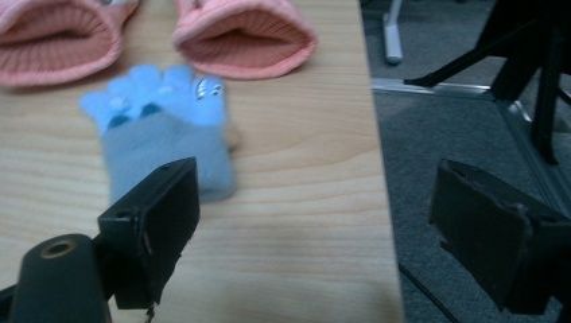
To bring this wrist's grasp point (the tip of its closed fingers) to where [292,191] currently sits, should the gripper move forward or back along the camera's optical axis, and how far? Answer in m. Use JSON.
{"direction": "forward", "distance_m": 0.034}

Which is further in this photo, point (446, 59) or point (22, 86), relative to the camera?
point (446, 59)

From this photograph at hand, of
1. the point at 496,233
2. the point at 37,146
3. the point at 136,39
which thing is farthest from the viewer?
the point at 136,39

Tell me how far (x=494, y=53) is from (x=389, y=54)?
1.391 ft

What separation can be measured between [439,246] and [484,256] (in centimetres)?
82.0

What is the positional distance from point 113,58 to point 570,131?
1416 mm

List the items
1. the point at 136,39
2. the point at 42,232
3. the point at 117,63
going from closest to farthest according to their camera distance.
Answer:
the point at 42,232, the point at 117,63, the point at 136,39

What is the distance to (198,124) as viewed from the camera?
0.163m

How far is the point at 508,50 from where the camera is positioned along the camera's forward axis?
3.498ft

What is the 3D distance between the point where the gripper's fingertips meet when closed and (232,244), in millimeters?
46

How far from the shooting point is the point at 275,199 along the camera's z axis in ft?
0.471

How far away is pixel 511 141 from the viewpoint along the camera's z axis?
1.027m

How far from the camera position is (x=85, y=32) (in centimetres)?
20.0

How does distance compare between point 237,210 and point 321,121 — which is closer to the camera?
point 237,210

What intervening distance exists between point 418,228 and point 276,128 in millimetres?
772

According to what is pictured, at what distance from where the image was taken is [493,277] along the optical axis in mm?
69

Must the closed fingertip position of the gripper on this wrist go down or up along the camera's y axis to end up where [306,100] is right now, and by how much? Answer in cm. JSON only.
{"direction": "up", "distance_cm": 4.7}

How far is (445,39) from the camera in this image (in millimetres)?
1525

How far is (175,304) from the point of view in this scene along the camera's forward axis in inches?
4.39

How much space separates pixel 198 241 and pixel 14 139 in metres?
0.141

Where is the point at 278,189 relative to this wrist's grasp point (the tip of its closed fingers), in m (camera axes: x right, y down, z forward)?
(-0.012, 0.008, 0.035)

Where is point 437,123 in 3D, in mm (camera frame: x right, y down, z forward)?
(573, -143, 1100)

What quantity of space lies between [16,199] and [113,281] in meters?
0.126

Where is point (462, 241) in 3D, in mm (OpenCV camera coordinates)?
(49, 22, 80)

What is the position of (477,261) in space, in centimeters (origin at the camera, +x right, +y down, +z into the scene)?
(4.9, 2.6, 7.4)

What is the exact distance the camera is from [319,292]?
11.4 cm

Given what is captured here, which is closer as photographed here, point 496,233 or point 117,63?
point 496,233
